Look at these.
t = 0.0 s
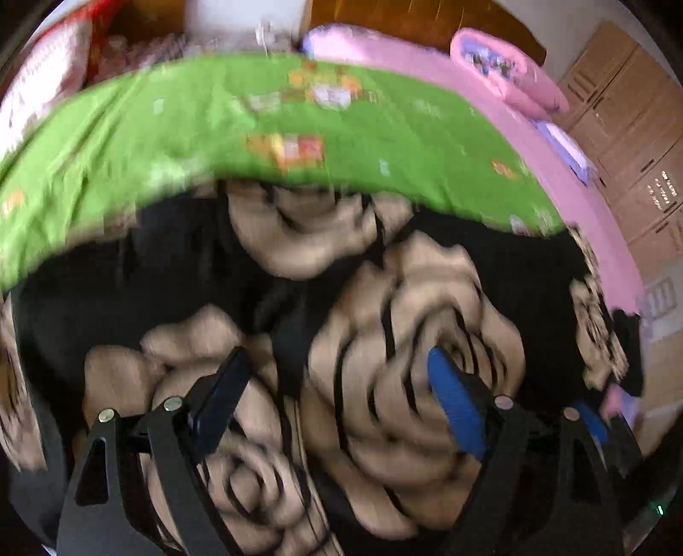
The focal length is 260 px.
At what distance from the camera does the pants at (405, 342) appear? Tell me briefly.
Depth: 0.120 m.
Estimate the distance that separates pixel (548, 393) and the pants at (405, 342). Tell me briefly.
Roughly 0.128 m in a straight line.
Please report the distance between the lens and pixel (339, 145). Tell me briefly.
Approximately 0.187 m.
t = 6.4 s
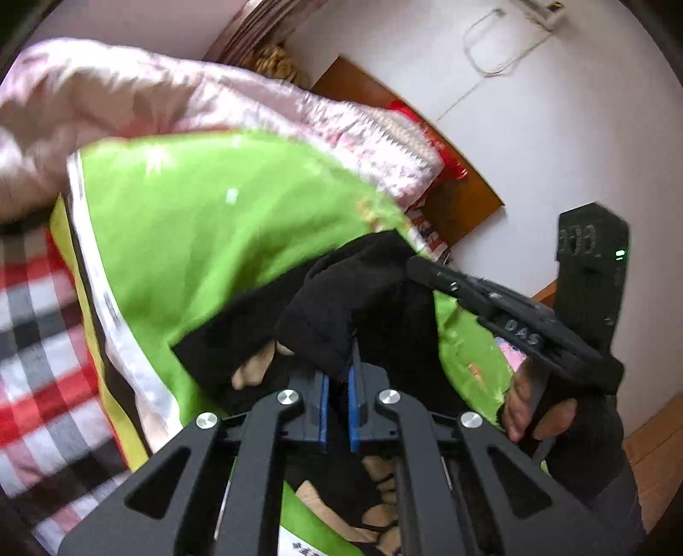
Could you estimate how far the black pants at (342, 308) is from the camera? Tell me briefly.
I'd say 0.118 m.
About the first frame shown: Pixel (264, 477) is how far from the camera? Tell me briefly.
0.087 m or so.
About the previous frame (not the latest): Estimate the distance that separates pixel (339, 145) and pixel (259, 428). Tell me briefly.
About 0.195 m.
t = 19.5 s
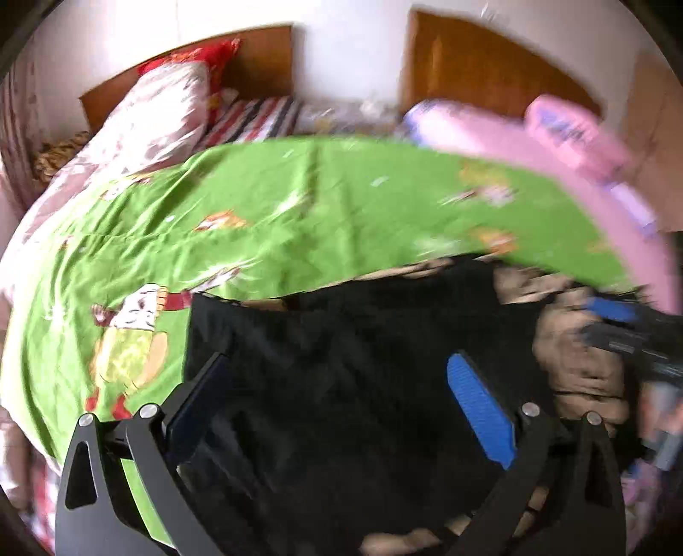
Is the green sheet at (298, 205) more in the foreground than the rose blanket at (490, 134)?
yes
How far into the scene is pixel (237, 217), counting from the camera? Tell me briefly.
It's 0.270 m away.
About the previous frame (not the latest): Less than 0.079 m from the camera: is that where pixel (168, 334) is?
no
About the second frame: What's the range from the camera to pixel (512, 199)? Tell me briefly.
I'd estimate 1.263 m.
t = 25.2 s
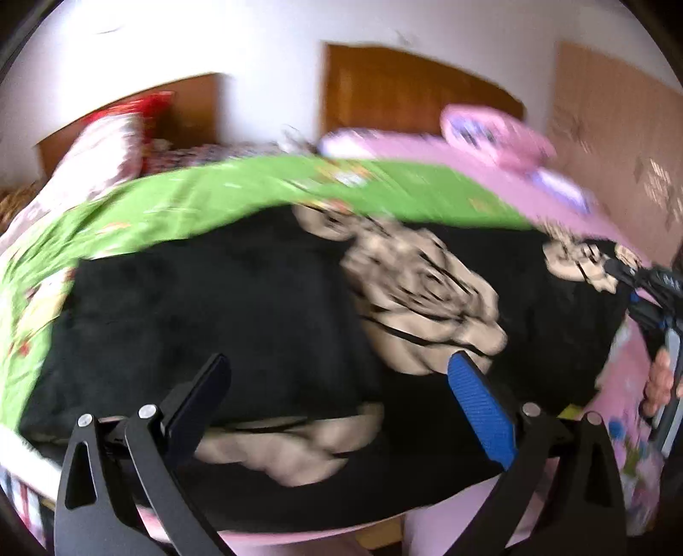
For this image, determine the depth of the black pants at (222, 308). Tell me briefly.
The black pants at (222, 308) sits about 0.175 m away.
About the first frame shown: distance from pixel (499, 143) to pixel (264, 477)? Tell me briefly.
About 0.454 m apart.
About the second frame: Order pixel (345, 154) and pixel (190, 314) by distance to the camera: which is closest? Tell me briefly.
Pixel (190, 314) is closest.
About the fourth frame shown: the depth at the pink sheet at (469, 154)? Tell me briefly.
1.228 m.
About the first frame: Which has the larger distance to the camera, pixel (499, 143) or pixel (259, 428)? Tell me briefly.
Pixel (499, 143) is the farther one.
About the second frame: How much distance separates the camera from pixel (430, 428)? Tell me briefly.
Roughly 0.061 m.
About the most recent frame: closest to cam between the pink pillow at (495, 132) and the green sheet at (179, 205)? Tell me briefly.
That's the green sheet.
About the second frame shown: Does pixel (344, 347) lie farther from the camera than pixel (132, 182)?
no
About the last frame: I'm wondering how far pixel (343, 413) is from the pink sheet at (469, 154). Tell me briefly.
Roughly 1.529 m in a straight line.
